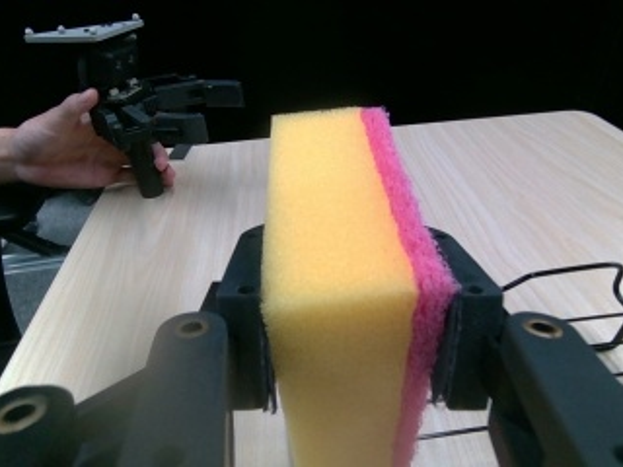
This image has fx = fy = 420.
> distance camera the surface at column 452, row 232
A rough figure will do.
36 centimeters
> distance camera the surface at column 378, row 121
A rough figure will do.
9 centimeters
> distance camera the surface at column 104, row 325
A rough figure will do.
30 centimeters
> distance camera the surface at column 226, row 304
A rough figure will do.
7 centimeters
> distance camera the surface at column 162, row 107
A rough figure will do.
40 centimeters
> distance camera the surface at column 267, row 382
A rough figure will do.
8 centimeters
> Where along the depth axis is the surface at column 32, row 185, counting from the camera? A rough figure will do.
44 centimeters
> how far the surface at column 32, row 185 from the surface at column 226, row 304
A rough figure will do.
47 centimeters
